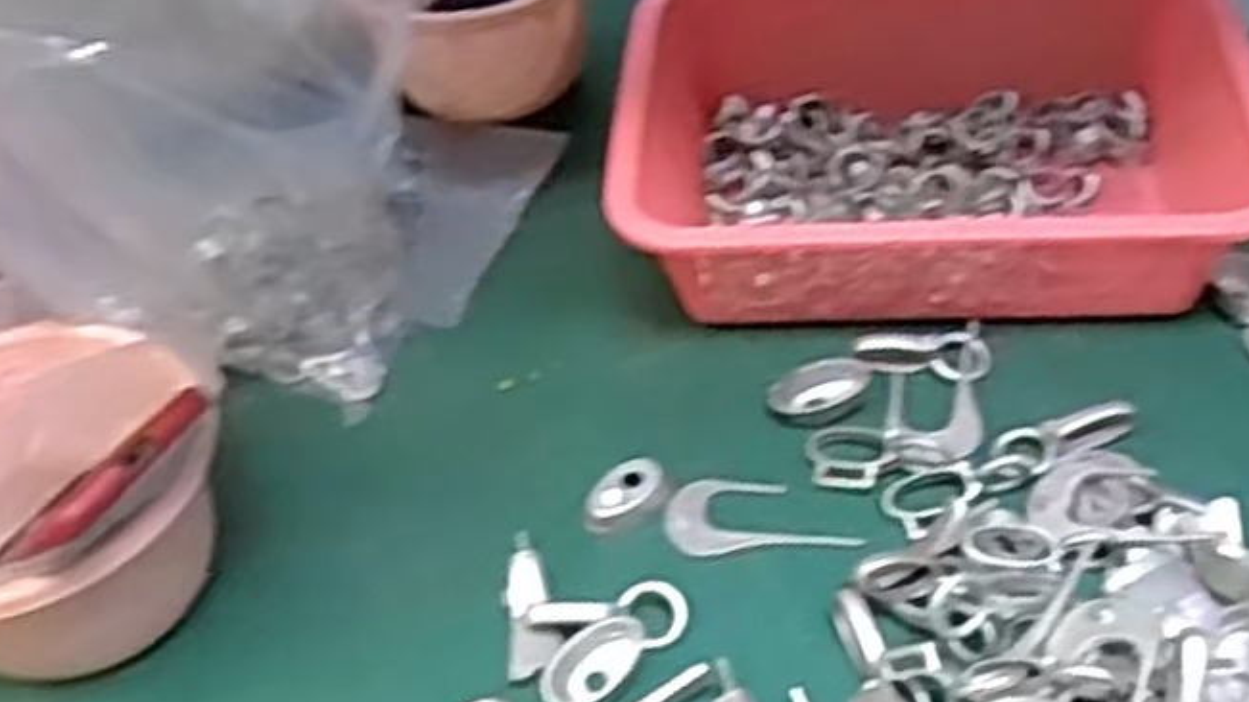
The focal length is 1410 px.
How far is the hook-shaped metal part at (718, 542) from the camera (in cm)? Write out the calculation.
Endpoints: (678, 552), (867, 540)
Actual span ≈ 8.2 cm
Apparent span = √((867 − 678)² + (552 − 540)²) = 189 px
Depth = focal length × actual span / apparent span = 1410 × 8.2 / 189 = 61.2 cm
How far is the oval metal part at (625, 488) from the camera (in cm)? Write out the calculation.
Endpoints: (583, 510), (664, 473)
Actual span ≈ 3.9 cm
Apparent span = √((664 − 583)² + (510 − 473)²) = 89 px
Depth = focal length × actual span / apparent span = 1410 × 3.9 / 89 = 61.8 cm
